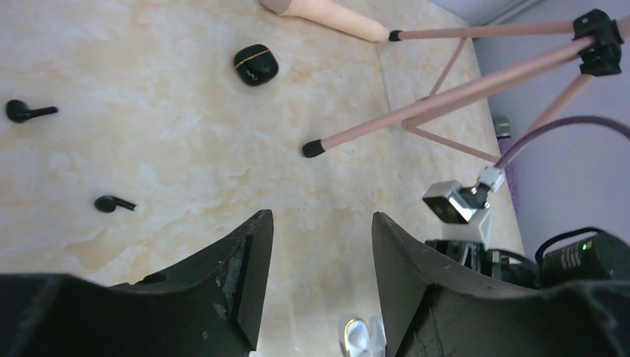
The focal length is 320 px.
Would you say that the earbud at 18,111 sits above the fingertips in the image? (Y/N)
Y.
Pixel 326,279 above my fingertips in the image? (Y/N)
N.
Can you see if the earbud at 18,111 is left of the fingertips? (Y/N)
Y
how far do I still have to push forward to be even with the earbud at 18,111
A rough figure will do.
12 cm from the fingertips.
